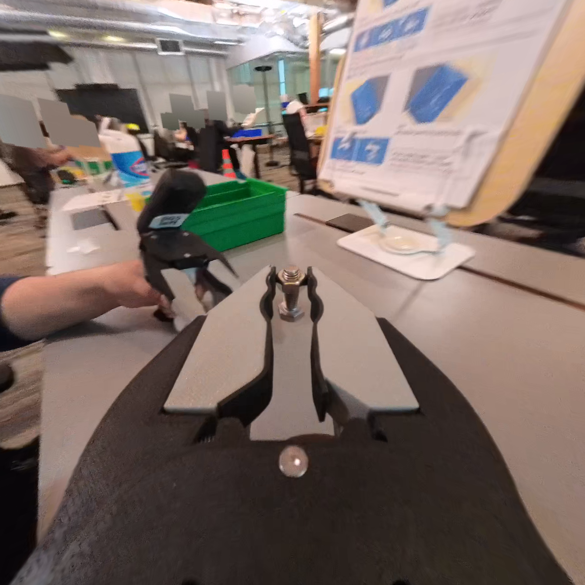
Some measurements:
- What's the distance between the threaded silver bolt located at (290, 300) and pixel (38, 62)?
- Approximately 185.3 cm.
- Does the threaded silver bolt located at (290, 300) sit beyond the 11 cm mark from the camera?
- Yes.
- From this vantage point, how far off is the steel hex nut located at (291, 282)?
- Approximately 13.6 cm.
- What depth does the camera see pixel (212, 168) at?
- Approximately 219.3 cm.
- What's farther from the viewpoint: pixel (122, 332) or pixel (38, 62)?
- Pixel (38, 62).
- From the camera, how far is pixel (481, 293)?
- Approximately 37.1 cm.
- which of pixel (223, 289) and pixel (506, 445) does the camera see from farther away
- Pixel (223, 289).
